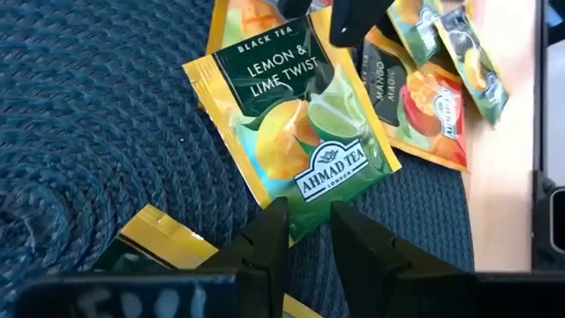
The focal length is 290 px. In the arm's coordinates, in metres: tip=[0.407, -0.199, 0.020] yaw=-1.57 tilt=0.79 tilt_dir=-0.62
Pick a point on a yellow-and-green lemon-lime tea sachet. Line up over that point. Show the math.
Yellow-and-green lemon-lime tea sachet: pixel (291, 132)
Spot straight below the gripper: (311, 211)
Error right in the picture ≈ -0.012 m
Error up in the picture ≈ 0.028 m
Picture right, in the arm's axes = (cos(yaw), sin(yaw)) = (cos(-1.57), sin(-1.57)) = (0.001, -1.000)
Picture up, in the arm's axes = (-sin(yaw), cos(yaw)) = (1.000, 0.001)
Move = error right * picture right + error up * picture up = -0.012 * (0.001, -1.000) + 0.028 * (1.000, 0.001) = (0.028, 0.012) m
Target = tip + move = (0.407, -0.199) + (0.028, 0.012) = (0.435, -0.187) m
Distance to move = sqrt(0.028^2 + 0.012^2) = 0.030 m
Lined up before the move (within 0.02 m)? 0.030 >= 0.02, so no
